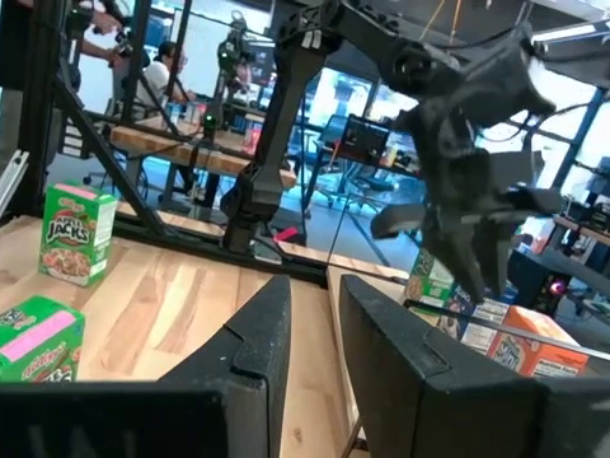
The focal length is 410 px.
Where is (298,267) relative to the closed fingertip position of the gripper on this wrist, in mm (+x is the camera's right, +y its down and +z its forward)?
(-19, 53, 657)

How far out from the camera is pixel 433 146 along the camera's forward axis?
41.1 cm

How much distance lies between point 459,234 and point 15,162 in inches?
25.62

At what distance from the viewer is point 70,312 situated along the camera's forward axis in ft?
0.916

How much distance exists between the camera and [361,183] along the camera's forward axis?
12.997ft

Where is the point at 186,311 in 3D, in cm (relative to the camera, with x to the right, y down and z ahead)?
(-15.9, 10.9, 55.1)

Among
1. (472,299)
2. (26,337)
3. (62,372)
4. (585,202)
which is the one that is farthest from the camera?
(585,202)

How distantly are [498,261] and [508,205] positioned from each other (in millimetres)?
54

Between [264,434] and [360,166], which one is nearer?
[264,434]

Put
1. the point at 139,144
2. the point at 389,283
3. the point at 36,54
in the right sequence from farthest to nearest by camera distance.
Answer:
1. the point at 139,144
2. the point at 389,283
3. the point at 36,54

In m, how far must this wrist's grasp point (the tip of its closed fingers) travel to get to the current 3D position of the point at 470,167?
0.324

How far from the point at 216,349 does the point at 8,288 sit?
0.534 m

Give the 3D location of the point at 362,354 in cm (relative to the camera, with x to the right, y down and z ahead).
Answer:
(1.2, 2.6, 8.7)

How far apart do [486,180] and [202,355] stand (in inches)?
14.41

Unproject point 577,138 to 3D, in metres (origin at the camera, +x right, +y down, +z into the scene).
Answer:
(2.871, -0.959, 4.490)

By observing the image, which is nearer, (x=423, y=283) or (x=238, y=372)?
(x=238, y=372)

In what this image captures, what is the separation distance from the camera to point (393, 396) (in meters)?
0.073

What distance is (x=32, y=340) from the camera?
0.243 meters

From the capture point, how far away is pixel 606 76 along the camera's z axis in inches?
171.46

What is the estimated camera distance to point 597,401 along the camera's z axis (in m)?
0.037

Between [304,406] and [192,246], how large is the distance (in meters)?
0.373

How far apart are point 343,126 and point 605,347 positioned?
100.55 inches

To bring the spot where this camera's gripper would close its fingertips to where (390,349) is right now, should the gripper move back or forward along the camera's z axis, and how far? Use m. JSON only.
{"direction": "back", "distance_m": 0.038}

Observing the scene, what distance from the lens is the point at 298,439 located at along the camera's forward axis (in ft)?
1.312

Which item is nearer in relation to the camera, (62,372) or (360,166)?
(62,372)

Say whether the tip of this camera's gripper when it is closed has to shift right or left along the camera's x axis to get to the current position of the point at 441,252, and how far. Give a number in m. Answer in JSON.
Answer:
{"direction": "right", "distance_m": 0.125}

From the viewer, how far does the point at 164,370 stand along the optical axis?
17.01 inches
